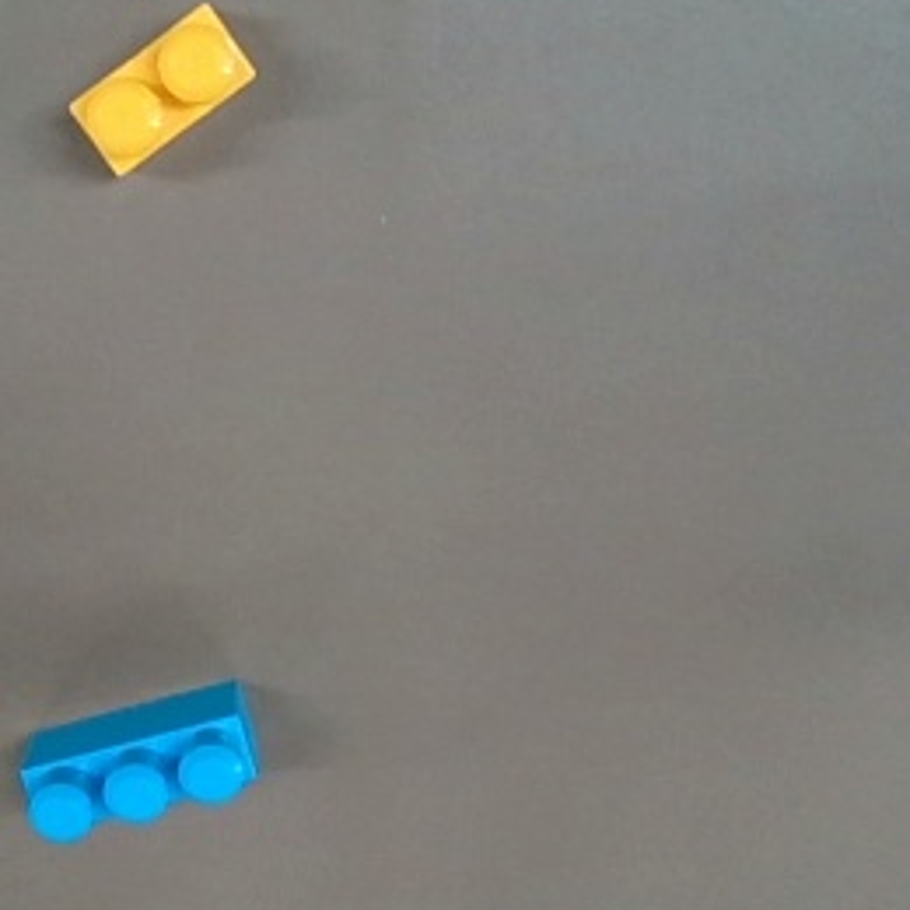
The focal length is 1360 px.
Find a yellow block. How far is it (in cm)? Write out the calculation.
Position in the image: (190, 68)
Endpoints: (92, 142), (232, 38)
Apparent size = sqrt((232 - 92)**2 + (142 - 38)**2) = 174 px
Physical size ~ 6.1 cm
Depth = focal length * physical size / apparent size = 1360 * 6.1 / 174 = 47.7 cm
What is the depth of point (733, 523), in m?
0.59
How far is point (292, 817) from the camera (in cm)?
61.8
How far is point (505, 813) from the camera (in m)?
0.62
